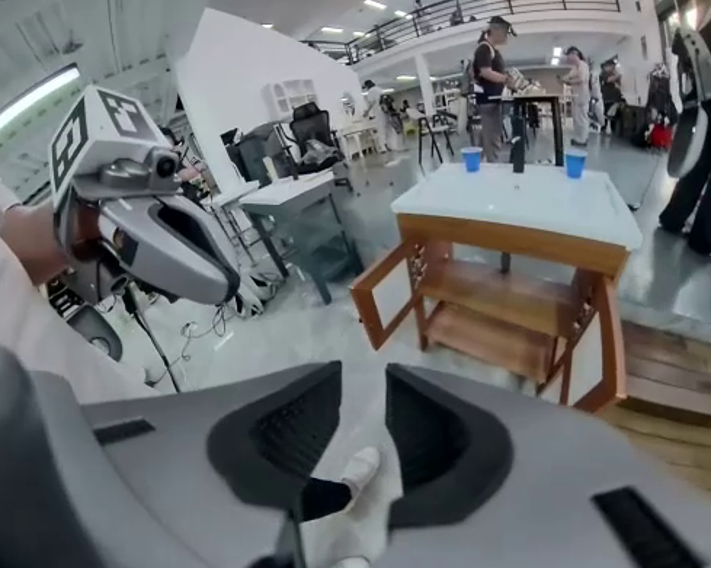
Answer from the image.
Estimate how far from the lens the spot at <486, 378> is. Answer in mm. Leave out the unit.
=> 858
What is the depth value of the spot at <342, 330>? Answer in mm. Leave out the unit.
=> 1341
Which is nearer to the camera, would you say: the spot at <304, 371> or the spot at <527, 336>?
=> spot at <304, 371>
